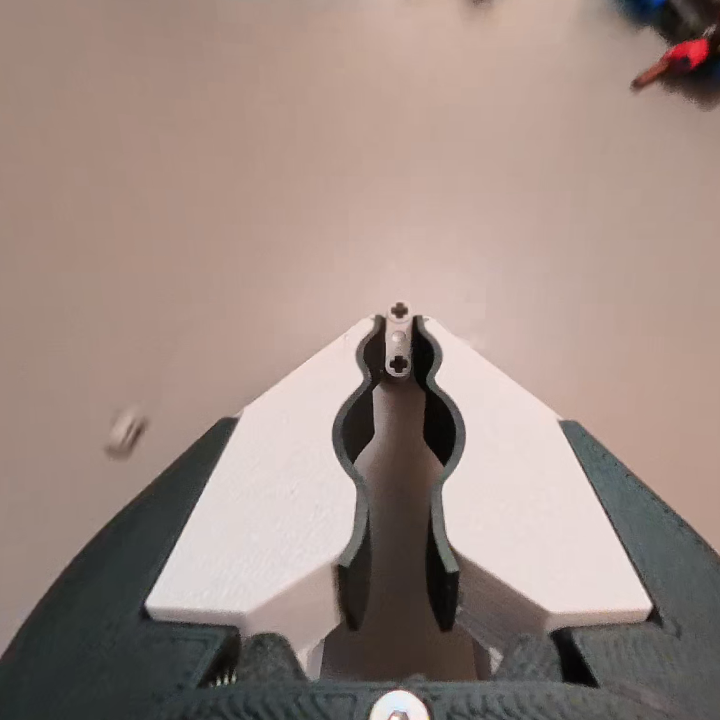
(1) Tell me how far into the scene the grey table at (184,185) sits, measured from the camera.
Solution: ~16.4 centimeters
(2) Along the viewing direction, how far away is the spot at (690,193)?
Solution: ~18.1 centimeters
(3) How far apart are the spot at (634,565) and the grey table at (184,185) in real space, point to point?
Solution: ~15.6 centimeters
(4) I'd like to know the distance between the spot at (234,676) and the spot at (449,90).
Solution: ~18.8 centimeters
(5) Is the spot at (449,90) less than 40 centimeters out from the lens? (yes/no)
Solution: yes
(6) From where this photo was taken, how far away is the spot at (516,595)?
Solution: ~6.3 centimeters
